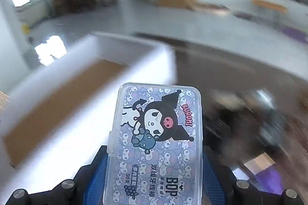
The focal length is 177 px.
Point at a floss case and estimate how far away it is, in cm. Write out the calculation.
Position in the image: (155, 154)
Edges: (107, 146), (202, 155)
Apparent span = sqrt((202 - 107)^2 + (155 - 146)^2) = 95 px
Actual span ≈ 6.1 cm
Depth = focal length * actual span / apparent span = 177 * 6.1 / 95 = 11.4 cm
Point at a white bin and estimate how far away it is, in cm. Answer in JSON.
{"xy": [82, 90], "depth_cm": 49.7}
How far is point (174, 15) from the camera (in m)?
2.47
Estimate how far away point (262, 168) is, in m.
0.25
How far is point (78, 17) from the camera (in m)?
3.51
